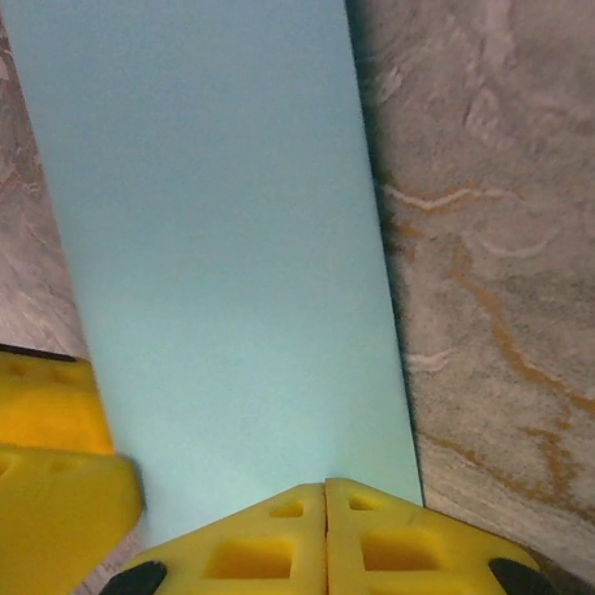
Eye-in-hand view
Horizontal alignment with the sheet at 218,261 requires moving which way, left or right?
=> left
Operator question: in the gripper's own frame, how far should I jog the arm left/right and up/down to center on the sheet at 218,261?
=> left: 1.8 cm, up: 4.4 cm
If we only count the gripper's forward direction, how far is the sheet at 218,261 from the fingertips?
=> around 0.9 cm
